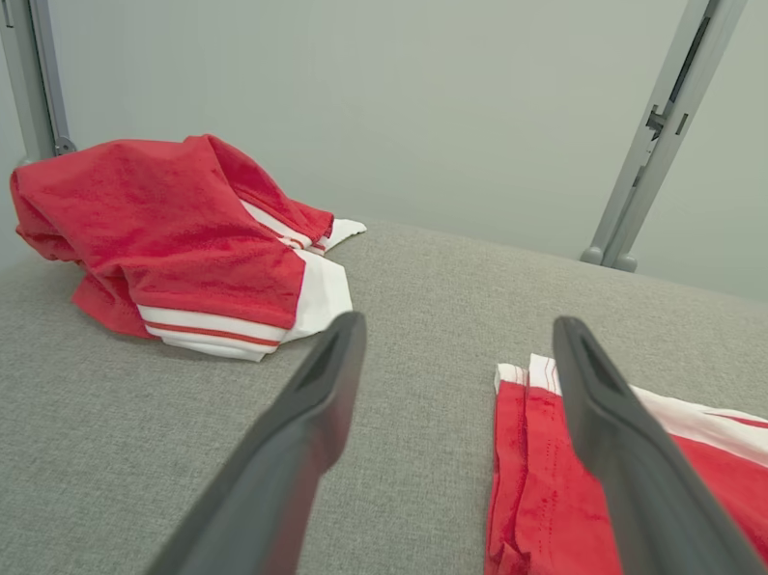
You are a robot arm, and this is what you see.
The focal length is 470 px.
Q1. I need the width of the garment at (189, 239).
Options: 0.058 meters | 0.013 meters | 0.028 meters | 0.121 meters
A1. 0.121 meters

